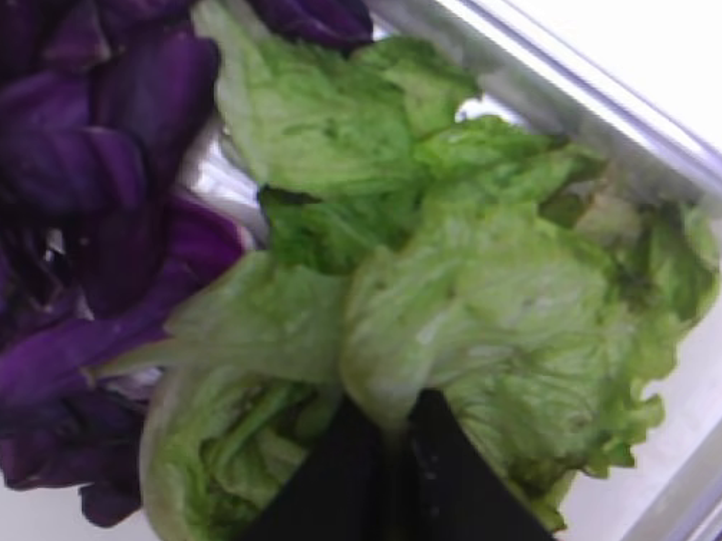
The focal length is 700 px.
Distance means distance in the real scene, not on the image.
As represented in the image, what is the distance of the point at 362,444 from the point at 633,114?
65 mm

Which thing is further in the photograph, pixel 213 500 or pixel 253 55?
pixel 213 500

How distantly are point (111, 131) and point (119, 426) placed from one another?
6.4 centimetres

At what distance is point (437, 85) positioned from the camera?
129mm

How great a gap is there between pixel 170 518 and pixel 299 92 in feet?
0.298

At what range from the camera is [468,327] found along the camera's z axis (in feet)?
0.369

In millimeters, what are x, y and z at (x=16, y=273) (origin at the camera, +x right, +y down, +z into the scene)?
(-57, 0, 120)

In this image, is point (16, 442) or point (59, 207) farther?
point (16, 442)

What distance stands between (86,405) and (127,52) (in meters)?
0.073

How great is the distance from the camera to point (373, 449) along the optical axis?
0.324 feet

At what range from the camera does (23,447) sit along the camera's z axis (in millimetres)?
152

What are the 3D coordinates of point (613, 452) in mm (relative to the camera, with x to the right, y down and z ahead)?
(46, 33, 128)

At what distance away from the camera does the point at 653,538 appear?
15.6cm

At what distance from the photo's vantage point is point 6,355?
147 mm

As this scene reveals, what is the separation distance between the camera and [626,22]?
0.136 metres

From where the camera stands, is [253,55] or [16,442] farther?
[16,442]

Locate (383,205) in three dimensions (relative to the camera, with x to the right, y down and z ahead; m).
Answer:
(0.004, -0.012, 0.128)

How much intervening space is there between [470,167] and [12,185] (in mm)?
82

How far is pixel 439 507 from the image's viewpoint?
8.3 cm

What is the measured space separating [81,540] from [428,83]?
0.429 ft

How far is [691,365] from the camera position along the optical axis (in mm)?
153
